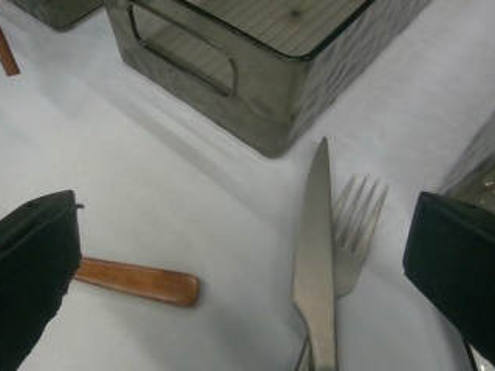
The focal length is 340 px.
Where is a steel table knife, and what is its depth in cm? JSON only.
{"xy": [313, 255], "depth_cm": 16.4}
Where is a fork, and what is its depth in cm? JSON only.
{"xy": [353, 228], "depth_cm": 18.2}
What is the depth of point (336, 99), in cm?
23.0
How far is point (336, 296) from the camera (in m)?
0.164
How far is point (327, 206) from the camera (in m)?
0.176
